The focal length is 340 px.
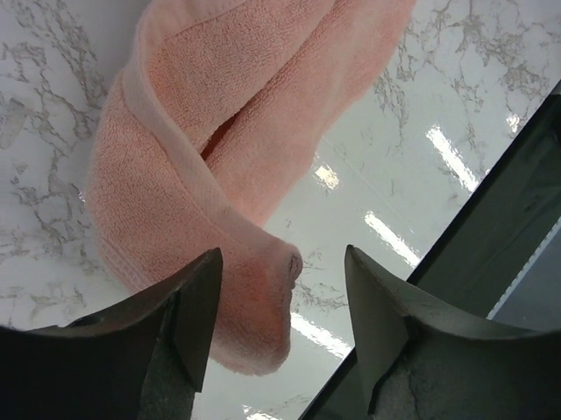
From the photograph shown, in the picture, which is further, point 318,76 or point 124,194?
point 318,76

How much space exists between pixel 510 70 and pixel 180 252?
1.042 ft

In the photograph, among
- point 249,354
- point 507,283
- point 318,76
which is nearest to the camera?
point 249,354

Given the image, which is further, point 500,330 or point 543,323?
point 543,323

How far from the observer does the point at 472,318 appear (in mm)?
76

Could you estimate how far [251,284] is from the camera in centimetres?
15.1

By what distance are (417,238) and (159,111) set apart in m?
0.244

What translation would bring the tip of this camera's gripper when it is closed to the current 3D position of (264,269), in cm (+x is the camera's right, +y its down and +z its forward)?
(-0.8, 0.8, 0.6)

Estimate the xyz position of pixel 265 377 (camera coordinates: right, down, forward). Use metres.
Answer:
(-0.017, 0.137, 0.280)

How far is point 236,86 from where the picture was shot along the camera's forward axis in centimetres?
17.0

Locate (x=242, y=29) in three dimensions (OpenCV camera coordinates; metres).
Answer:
(-0.020, -0.085, 0.159)

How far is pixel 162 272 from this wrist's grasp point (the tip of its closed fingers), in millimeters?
56

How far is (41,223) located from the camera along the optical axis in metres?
0.193

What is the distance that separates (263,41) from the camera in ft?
0.536

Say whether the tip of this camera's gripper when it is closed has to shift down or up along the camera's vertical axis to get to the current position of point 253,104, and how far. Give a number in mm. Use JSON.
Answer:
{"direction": "up", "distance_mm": 75}

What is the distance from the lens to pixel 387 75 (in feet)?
0.831

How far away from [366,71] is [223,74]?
11.0cm

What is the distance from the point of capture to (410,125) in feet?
0.894

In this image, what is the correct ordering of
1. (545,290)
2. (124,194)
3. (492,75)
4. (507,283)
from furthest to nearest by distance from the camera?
(545,290) → (507,283) → (492,75) → (124,194)

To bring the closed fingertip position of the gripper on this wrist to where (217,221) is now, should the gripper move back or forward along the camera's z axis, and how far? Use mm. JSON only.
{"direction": "forward", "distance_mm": 32}

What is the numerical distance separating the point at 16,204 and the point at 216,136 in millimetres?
116

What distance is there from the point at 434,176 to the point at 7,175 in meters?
0.300

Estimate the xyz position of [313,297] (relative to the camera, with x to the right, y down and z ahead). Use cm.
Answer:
(2.2, 7.1, 27.9)

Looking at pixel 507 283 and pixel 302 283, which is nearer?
pixel 302 283

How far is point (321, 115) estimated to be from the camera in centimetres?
21.0

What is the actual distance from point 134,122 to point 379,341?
138 mm

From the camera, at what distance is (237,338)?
0.453ft
